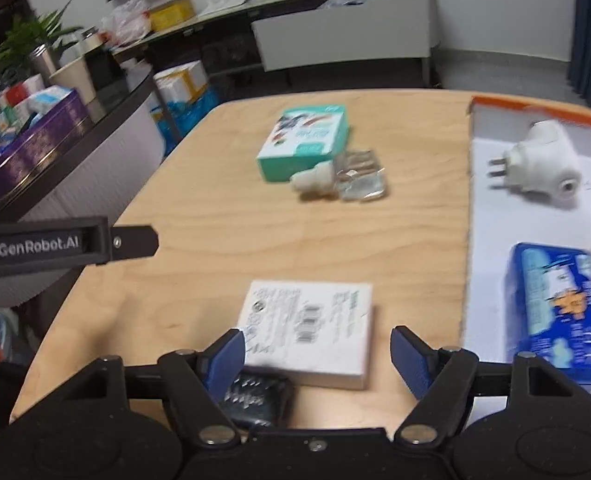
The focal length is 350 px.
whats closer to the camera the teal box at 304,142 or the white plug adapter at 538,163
I'd say the white plug adapter.
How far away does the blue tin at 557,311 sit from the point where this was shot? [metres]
0.142 m, roughly.
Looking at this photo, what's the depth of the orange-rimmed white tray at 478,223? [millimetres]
The depth is 237 mm.
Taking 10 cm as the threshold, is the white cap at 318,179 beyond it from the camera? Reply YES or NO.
YES
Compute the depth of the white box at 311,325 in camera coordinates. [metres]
0.187 m, roughly.
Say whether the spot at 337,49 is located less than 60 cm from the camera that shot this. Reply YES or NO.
NO
